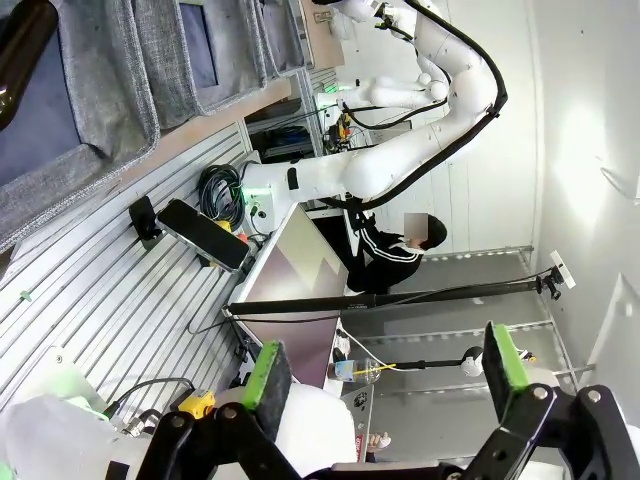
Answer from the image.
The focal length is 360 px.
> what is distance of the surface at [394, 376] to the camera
296.9 centimeters
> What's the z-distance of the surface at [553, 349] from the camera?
281.6 centimeters
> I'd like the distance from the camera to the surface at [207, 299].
77.2 centimeters
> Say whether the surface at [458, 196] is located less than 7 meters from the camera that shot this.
Yes
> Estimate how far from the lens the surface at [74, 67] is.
28.5 centimeters
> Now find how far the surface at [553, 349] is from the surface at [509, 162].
185.2 centimeters
